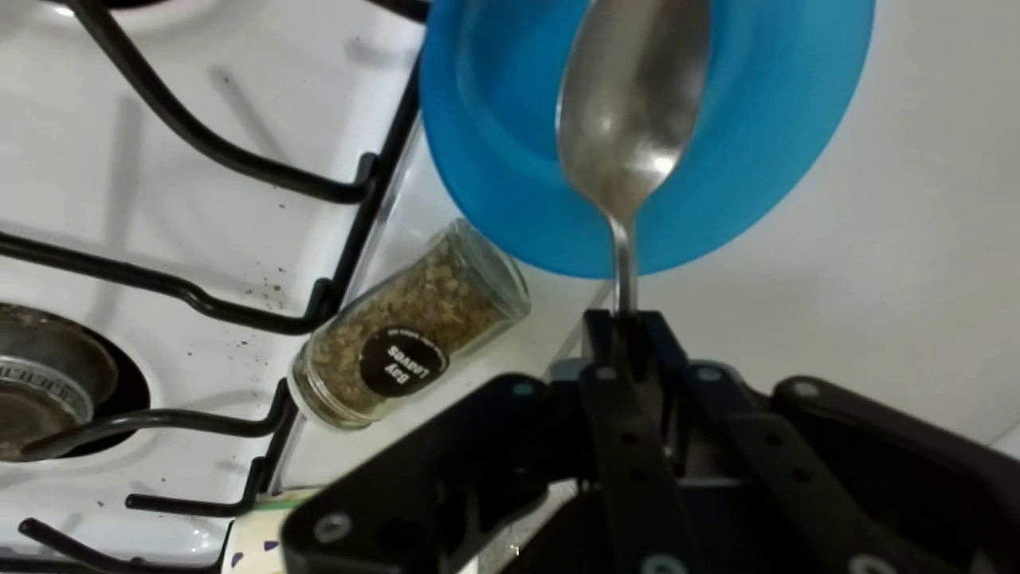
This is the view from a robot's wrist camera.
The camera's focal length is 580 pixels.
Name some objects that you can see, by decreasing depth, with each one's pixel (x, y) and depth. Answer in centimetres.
- white gas stove: [198, 269]; 24.7 cm
- glass spice jar: [401, 336]; 20.1 cm

